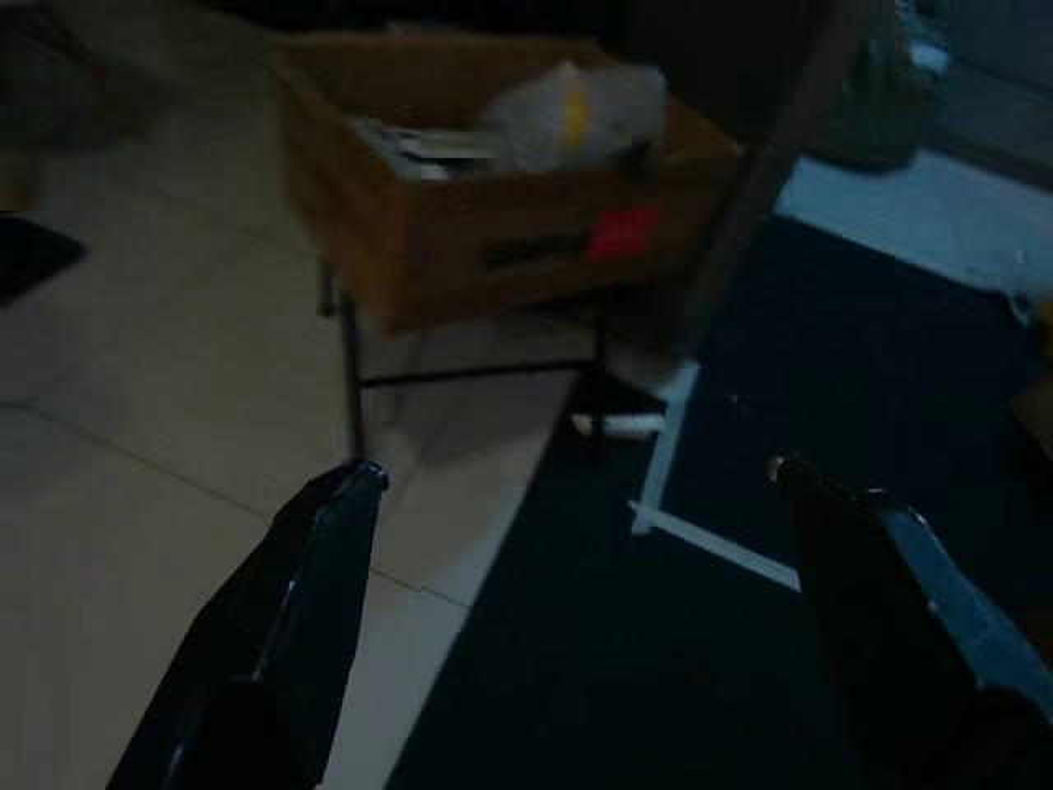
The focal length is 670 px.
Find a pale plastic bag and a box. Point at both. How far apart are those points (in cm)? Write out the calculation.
Pale plastic bag: pixel (576, 116), depth ≈ 66.9 cm
Box: pixel (425, 254), depth ≈ 64.4 cm
Difference in the image plane ≈ 20.4 cm
Depth difference = 66.9 − 64.4 = 2.5 cm
Total distance = √(difference in the image plane² + depth difference²) = √(20.4² + 2.5²) = 20.6 cm
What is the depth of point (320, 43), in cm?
75.9
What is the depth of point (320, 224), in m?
0.771
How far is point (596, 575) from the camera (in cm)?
100.1
